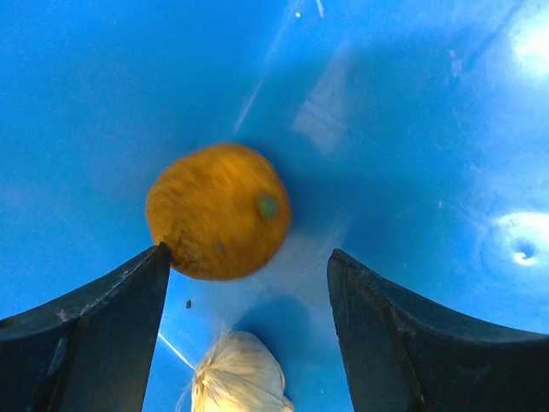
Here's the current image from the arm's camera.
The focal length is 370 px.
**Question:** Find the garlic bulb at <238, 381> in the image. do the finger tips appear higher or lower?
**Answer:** higher

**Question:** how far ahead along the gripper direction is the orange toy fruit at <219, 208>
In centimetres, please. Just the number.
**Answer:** 0.7

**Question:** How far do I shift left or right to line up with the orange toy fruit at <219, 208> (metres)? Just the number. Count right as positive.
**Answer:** -0.010

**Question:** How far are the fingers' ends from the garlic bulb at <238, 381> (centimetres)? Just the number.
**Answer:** 5.9

